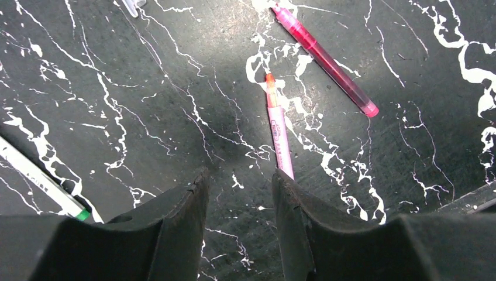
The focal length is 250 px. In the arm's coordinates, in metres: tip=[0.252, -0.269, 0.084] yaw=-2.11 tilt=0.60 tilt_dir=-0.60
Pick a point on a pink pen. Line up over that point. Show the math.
Pink pen: at (288, 20)
Spot straight below the gripper: (237, 142)
Gap right in the image ≈ 0.037 m
Gap up in the image ≈ 0.092 m
Image right, in the arm's axes = (cos(yaw), sin(yaw)) = (cos(-2.11), sin(-2.11)) = (-0.513, -0.858)
Image up, in the arm's axes = (-sin(yaw), cos(yaw)) = (0.858, -0.513)
Move = gap right * image right + gap up * image up = 0.037 * (-0.513, -0.858) + 0.092 * (0.858, -0.513) = (0.060, -0.079) m
Goal = tip + move = (0.252, -0.269) + (0.060, -0.079) = (0.312, -0.348) m
Distance to move = sqrt(0.060^2 + (-0.079)^2) = 0.099 m
Already lined up (within 0.02 m)? 0.099 >= 0.02, so no
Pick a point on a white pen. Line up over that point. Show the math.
White pen: at (23, 165)
Spot straight below the gripper: (237, 142)
Gap right in the image ≈ -0.175 m
Gap up in the image ≈ -0.016 m
Image right, in the arm's axes = (cos(yaw), sin(yaw)) = (cos(-2.11), sin(-2.11)) = (-0.513, -0.858)
Image up, in the arm's axes = (-sin(yaw), cos(yaw)) = (0.858, -0.513)
Move = gap right * image right + gap up * image up = -0.175 * (-0.513, -0.858) + (-0.016) * (0.858, -0.513) = (0.076, 0.158) m
Goal = tip + move = (0.252, -0.269) + (0.076, 0.158) = (0.328, -0.111) m
Distance to move = sqrt(0.076^2 + 0.158^2) = 0.175 m
Already lined up (within 0.02 m)? 0.175 >= 0.02, so no
